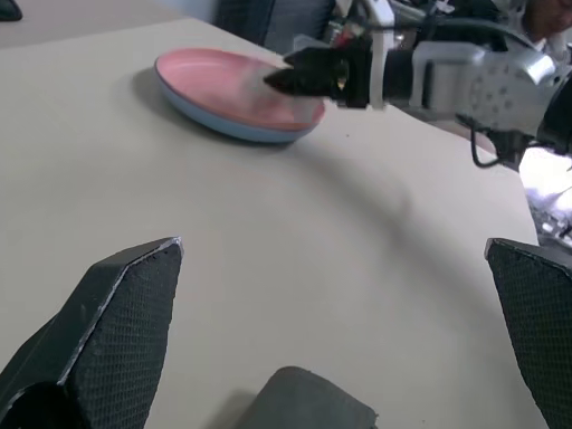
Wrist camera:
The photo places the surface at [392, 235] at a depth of 396 mm.
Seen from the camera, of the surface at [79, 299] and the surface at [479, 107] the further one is the surface at [479, 107].
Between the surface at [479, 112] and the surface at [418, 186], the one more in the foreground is the surface at [479, 112].
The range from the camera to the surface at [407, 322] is 311 mm.
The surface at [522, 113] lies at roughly 344 mm from the camera.
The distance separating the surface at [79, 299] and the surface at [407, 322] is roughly 277 mm.
